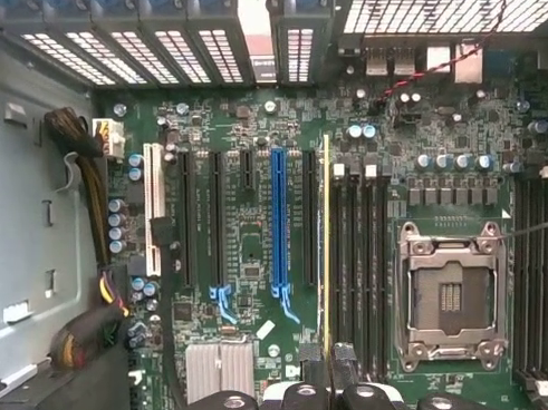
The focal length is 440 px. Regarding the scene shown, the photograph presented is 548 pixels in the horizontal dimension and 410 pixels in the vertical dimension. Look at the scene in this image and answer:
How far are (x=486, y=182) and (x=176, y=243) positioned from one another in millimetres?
212

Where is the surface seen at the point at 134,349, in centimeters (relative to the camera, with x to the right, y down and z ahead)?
(-9.6, 10.0, 30.2)

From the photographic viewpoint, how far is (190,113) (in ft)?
0.990

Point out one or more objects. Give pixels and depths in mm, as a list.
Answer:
- processor socket [451, 295]: 290 mm

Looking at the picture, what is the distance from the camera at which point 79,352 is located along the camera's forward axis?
0.235m

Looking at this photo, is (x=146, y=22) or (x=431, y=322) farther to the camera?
(x=431, y=322)

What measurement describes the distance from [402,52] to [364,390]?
0.230 metres

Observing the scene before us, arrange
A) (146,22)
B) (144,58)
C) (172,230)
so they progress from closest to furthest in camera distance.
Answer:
(146,22)
(144,58)
(172,230)

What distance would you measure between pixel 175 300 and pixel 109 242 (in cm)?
5.9

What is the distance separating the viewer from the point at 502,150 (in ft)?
0.956

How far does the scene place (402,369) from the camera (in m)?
0.293

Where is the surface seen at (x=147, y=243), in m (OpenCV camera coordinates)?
(-0.081, 0.025, 0.288)

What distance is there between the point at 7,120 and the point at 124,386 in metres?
0.165

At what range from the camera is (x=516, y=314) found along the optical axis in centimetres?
28.8

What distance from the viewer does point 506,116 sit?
29.2 cm

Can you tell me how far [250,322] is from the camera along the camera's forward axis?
0.979 ft

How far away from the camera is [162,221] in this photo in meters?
0.283

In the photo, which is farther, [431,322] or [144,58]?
[431,322]
